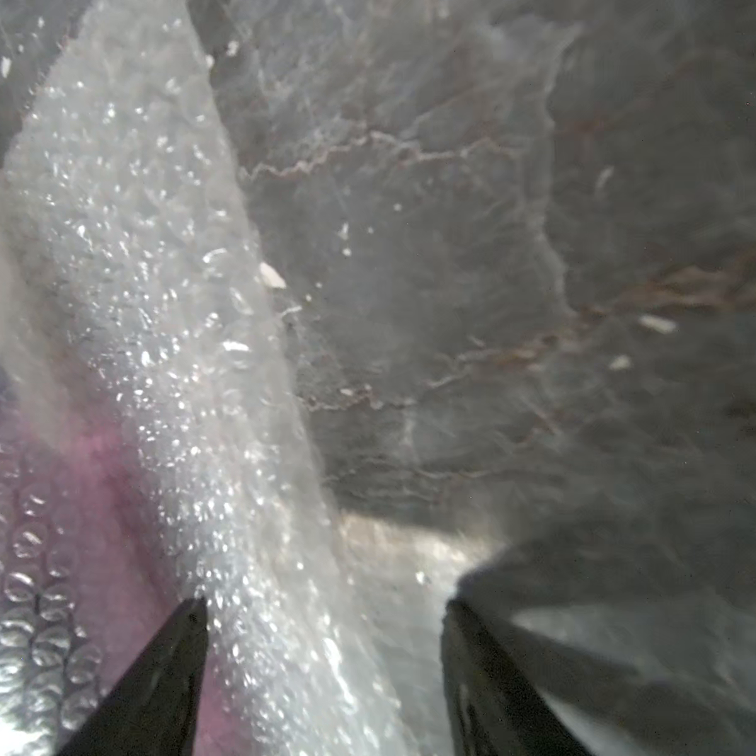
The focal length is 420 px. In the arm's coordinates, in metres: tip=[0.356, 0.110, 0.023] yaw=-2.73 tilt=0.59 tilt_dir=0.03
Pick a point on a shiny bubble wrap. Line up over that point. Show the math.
Shiny bubble wrap: pixel (102, 387)
Going straight down, the gripper lands at: (365, 580)
Offset right in the picture ≈ -0.106 m
Offset up in the picture ≈ 0.032 m
Picture right, in the arm's axes = (cos(yaw), sin(yaw)) = (cos(-2.73), sin(-2.73)) = (-0.916, -0.400)
Picture up, in the arm's axes = (-sin(yaw), cos(yaw)) = (0.400, -0.916)
Move = offset right * picture right + offset up * picture up = -0.106 * (-0.916, -0.400) + 0.032 * (0.400, -0.916) = (0.110, 0.013) m
Target = tip + move = (0.356, 0.110) + (0.110, 0.013) = (0.466, 0.123) m
Distance to move = sqrt(0.110^2 + 0.013^2) = 0.111 m
Lined up to begin with (within 0.02 m)? 0.111 >= 0.02, so no
